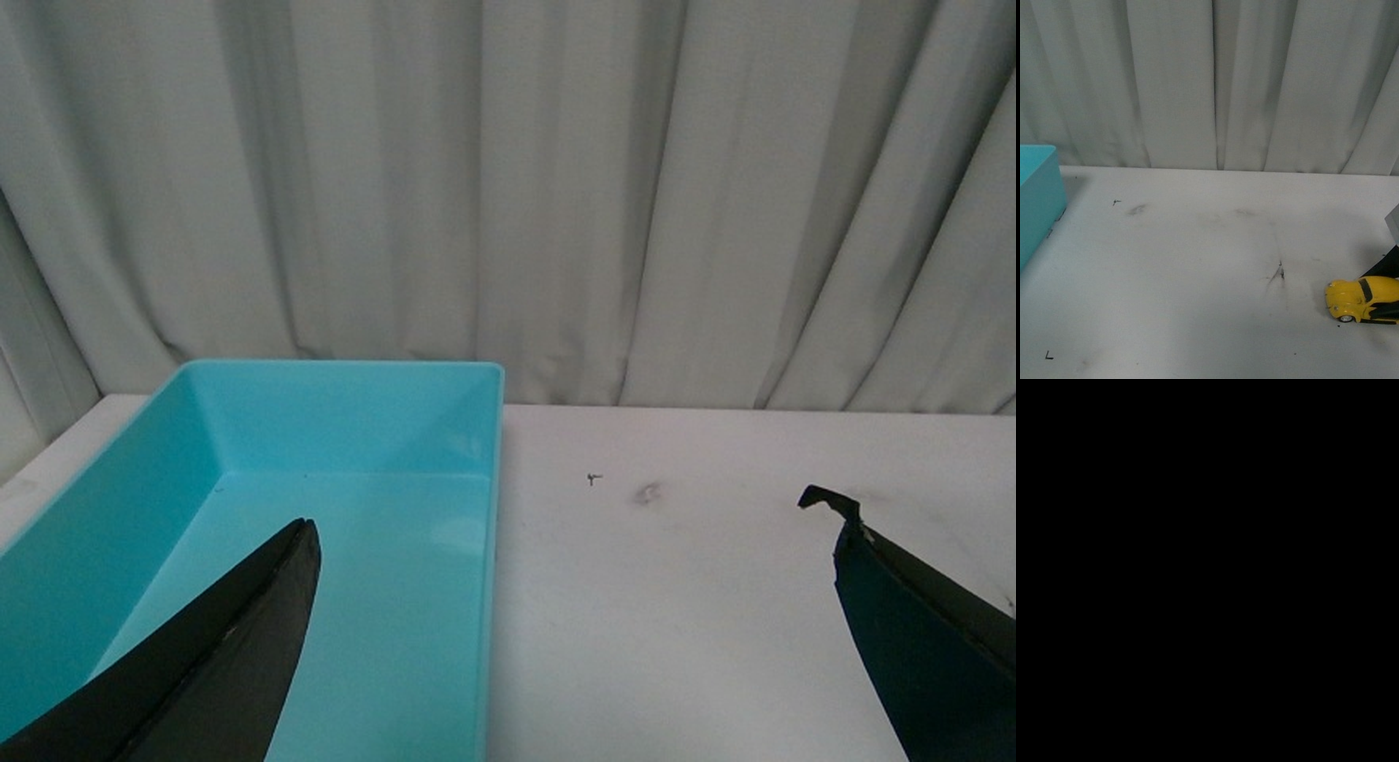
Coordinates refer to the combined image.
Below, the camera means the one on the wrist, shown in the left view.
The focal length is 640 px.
Compared with the jaws, the teal bin located at (341, 478) is off to the left.
The teal bin located at (341, 478) lies at roughly 51.1 cm from the camera.
